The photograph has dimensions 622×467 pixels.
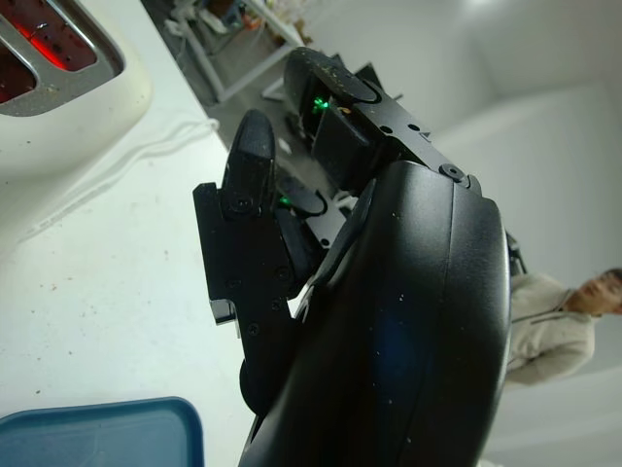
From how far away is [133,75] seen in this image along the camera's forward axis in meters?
0.144

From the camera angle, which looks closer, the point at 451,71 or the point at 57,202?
the point at 57,202

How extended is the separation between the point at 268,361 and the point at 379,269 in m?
0.035

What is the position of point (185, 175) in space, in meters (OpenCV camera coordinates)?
(-0.160, -0.074, 0.406)

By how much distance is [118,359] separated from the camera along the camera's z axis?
0.240m

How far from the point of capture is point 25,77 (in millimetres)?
106

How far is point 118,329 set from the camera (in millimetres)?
249

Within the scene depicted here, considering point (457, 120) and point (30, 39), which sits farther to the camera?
point (457, 120)

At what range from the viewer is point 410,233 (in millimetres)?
64

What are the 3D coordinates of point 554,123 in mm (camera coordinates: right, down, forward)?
(2642, -1096, 2985)

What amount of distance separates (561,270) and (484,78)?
2305 mm

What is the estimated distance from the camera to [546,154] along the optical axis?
120.53 inches

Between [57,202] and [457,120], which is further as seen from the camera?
[457,120]

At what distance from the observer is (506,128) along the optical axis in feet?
10.223

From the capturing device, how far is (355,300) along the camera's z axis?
60 millimetres

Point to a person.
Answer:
(553, 311)

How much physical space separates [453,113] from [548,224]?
5.278 feet

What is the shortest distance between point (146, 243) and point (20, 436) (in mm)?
181
